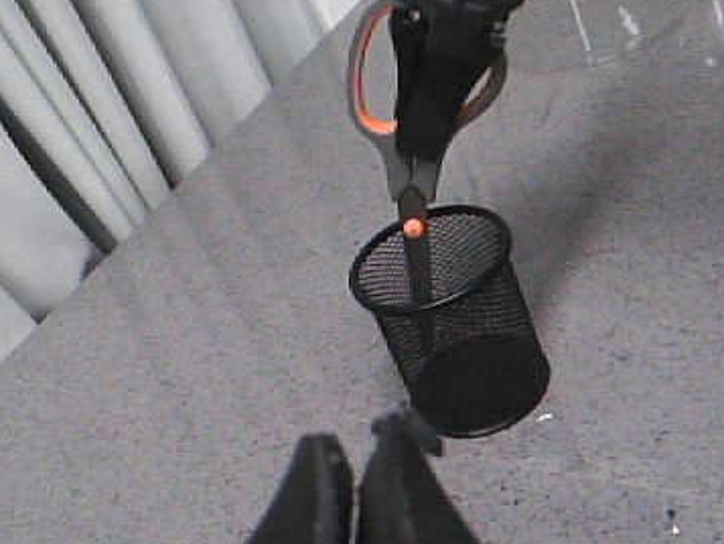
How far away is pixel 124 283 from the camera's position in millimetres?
812

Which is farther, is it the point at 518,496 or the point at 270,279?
the point at 270,279

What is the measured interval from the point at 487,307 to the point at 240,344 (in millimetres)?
238

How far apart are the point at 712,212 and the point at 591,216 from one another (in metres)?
0.08

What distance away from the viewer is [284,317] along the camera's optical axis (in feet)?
2.30

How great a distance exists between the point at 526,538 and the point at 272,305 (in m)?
0.29

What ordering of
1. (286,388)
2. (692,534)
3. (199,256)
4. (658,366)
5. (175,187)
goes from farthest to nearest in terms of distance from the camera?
(175,187) > (199,256) > (286,388) > (658,366) > (692,534)

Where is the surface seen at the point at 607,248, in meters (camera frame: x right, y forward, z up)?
(0.156, 0.635, 0.015)

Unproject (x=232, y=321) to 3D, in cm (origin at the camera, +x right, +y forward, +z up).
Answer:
(-9.3, 71.8, -3.5)

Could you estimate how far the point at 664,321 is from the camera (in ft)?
1.86

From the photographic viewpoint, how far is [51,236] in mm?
860

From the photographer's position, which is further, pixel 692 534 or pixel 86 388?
pixel 86 388

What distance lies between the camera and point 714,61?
0.77m

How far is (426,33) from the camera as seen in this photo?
1.463ft

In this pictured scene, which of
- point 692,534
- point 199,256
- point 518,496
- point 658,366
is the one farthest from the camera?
point 199,256

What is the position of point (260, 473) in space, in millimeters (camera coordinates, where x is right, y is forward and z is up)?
(-58, 582, -116)

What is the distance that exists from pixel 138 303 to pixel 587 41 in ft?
1.45

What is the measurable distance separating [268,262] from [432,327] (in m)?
0.28

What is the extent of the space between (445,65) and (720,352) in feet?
0.72

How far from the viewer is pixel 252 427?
24.31 inches

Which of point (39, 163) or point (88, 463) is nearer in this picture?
point (88, 463)

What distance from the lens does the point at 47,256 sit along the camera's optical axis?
0.86 m

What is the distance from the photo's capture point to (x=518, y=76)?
86.2cm
